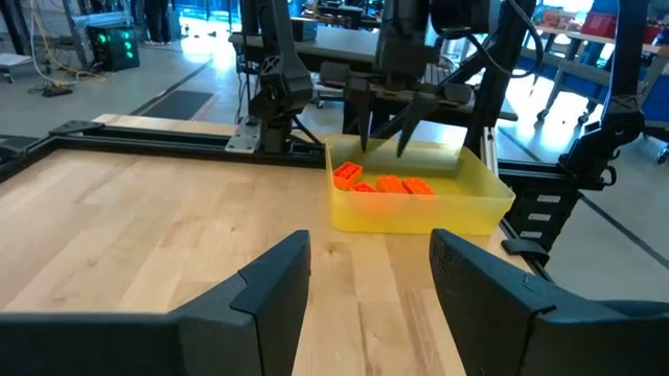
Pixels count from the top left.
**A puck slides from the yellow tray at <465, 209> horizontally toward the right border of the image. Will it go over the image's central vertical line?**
no

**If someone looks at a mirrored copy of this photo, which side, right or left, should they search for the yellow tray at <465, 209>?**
left

